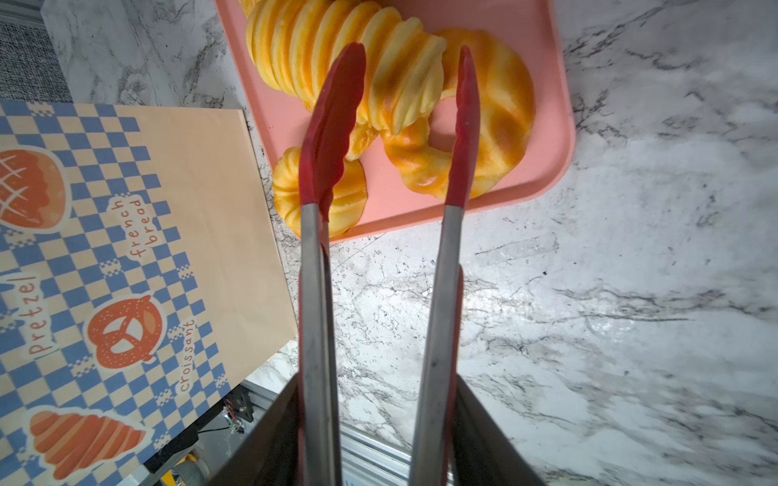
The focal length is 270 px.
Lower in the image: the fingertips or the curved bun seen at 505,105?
The fingertips.
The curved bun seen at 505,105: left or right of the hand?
Right.
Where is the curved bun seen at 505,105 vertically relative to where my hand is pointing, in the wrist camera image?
Up: 3.1 inches.
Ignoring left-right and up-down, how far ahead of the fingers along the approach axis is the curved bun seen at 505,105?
4.6 inches.
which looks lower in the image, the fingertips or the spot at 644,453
The spot at 644,453.
